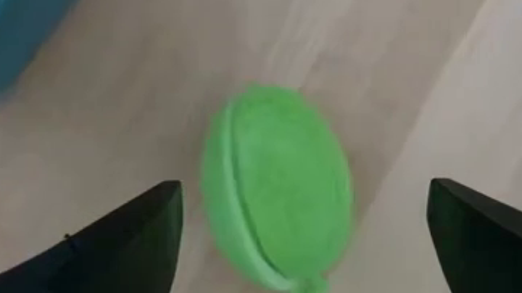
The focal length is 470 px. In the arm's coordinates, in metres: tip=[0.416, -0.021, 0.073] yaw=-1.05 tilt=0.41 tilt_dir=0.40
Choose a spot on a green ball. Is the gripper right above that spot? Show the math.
Green ball: at (277, 189)
Going straight down, the gripper lands at: (288, 184)
Gap right in the picture ≈ -0.003 m
Gap up in the picture ≈ -0.002 m
Picture right, in the arm's axes = (cos(yaw), sin(yaw)) = (cos(-1.05), sin(-1.05)) = (0.498, -0.867)
Picture up, in the arm's axes = (-sin(yaw), cos(yaw)) = (0.867, 0.498)
Move = gap right × picture right + gap up × picture up = -0.003 × (0.498, -0.867) + (-0.002) × (0.867, 0.498) = (-0.003, 0.002) m
New position = tip + move = (0.416, -0.021) + (-0.003, 0.002) = (0.413, -0.019) m
Length of the move = √((-0.003)² + 0.002²) = 0.004 m
Lined up (within 0.02 m)? 0.004 < 0.02, so yes
